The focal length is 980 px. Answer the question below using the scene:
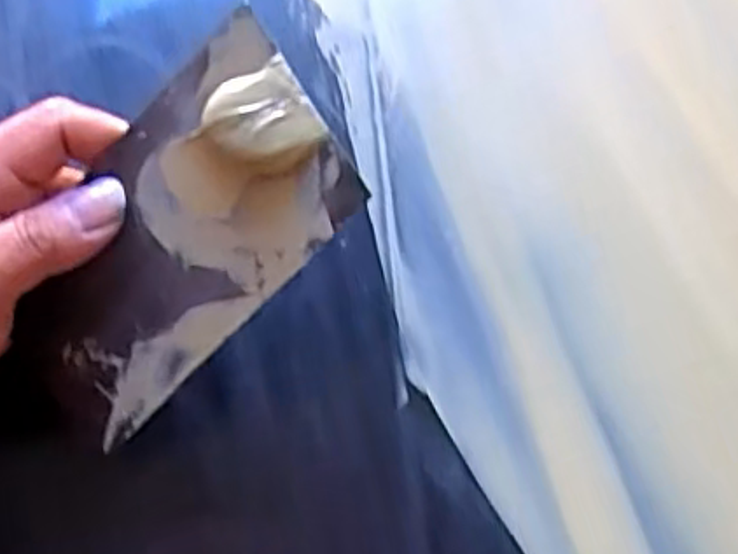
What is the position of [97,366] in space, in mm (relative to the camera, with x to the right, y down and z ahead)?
(-93, 30, 332)

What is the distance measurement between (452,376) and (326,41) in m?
0.15

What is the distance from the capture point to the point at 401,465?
1.128 ft

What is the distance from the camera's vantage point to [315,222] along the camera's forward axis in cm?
30.8

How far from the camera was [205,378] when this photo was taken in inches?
14.20

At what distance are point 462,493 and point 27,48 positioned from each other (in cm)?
25.9

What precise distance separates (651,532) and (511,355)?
0.259 ft

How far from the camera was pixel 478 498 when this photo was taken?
341mm

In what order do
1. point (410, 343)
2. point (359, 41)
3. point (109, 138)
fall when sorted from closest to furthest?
1. point (109, 138)
2. point (410, 343)
3. point (359, 41)

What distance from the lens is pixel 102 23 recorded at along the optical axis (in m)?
0.43

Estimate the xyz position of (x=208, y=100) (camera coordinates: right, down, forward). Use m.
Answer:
(-0.051, -0.056, 0.310)

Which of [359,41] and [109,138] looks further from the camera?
[359,41]

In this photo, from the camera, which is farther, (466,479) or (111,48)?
(111,48)

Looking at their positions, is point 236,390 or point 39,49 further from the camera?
point 39,49

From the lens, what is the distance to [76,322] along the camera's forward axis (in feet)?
1.11

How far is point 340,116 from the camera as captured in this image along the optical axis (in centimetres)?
39.8

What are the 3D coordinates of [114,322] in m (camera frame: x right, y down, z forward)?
(-0.086, 0.015, 0.330)

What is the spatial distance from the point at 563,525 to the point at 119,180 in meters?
0.19

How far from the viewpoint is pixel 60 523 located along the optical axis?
370 mm

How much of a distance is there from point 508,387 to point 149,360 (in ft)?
0.42

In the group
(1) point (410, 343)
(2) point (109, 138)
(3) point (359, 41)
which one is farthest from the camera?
(3) point (359, 41)

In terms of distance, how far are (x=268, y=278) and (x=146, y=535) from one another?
0.392 feet

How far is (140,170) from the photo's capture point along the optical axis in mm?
326
